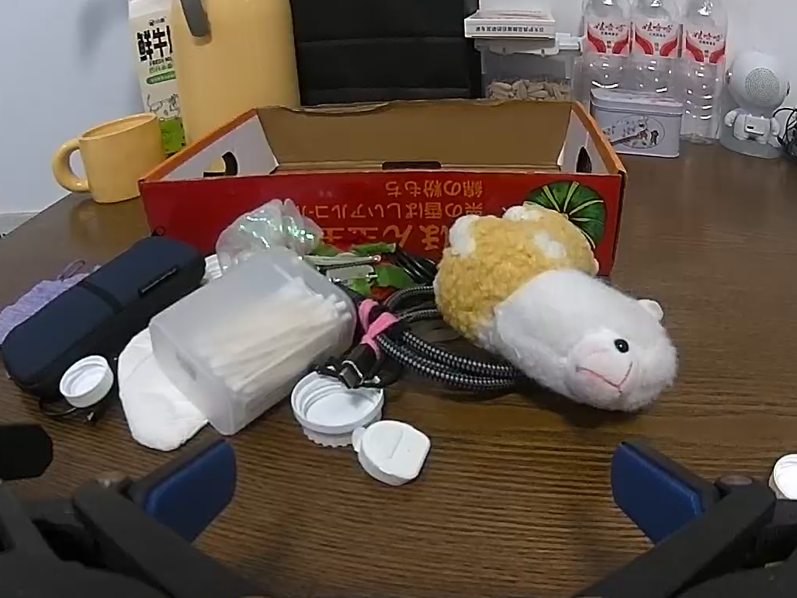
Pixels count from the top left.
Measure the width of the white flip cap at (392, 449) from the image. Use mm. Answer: 31
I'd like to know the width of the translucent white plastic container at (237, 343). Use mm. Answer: 90
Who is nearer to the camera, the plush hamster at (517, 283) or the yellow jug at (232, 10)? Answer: plush hamster
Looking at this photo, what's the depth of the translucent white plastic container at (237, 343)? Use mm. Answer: 246
